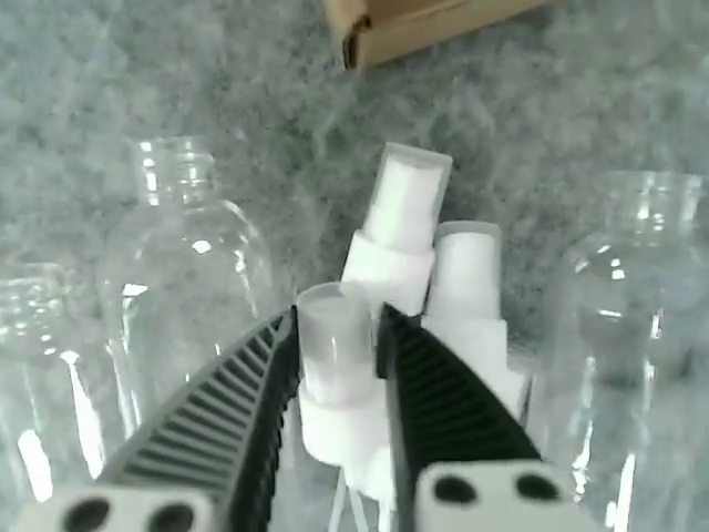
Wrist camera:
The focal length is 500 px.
Q: Find the depth of the spot at pixel (225,180).
A: 14.3cm
Q: Please report the distance between the lens and the spot at pixel (412,422).
A: 9.1cm
Q: Along the viewing direction, how far away is the spot at pixel (368,115)?
A: 13.6cm
Q: how far the spot at pixel (225,180) from the spot at pixel (368,115)
A: 4.4cm
